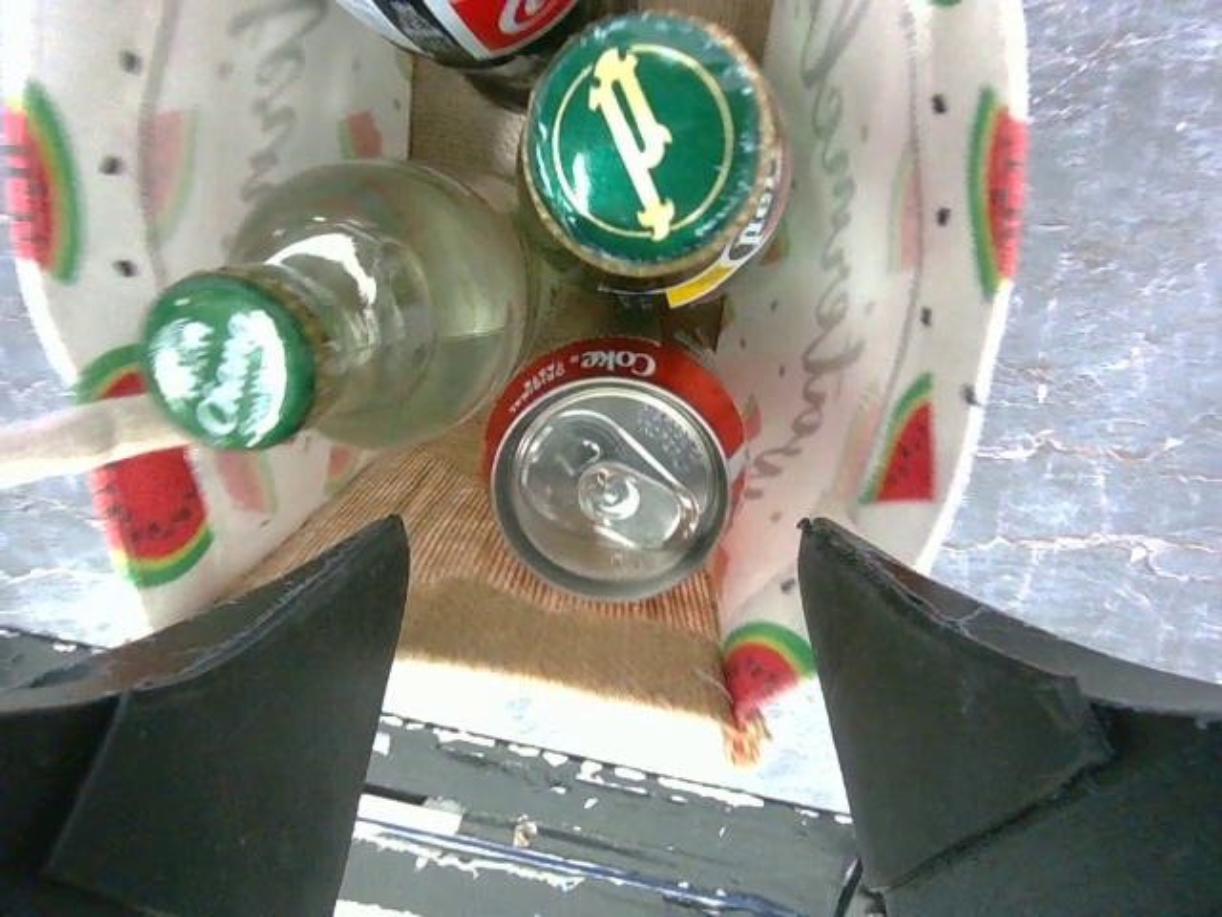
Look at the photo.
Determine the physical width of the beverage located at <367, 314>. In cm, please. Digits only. 6
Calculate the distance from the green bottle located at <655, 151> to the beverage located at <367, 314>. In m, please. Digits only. 0.07
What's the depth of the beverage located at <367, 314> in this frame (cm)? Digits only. 13
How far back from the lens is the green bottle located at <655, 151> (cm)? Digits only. 8
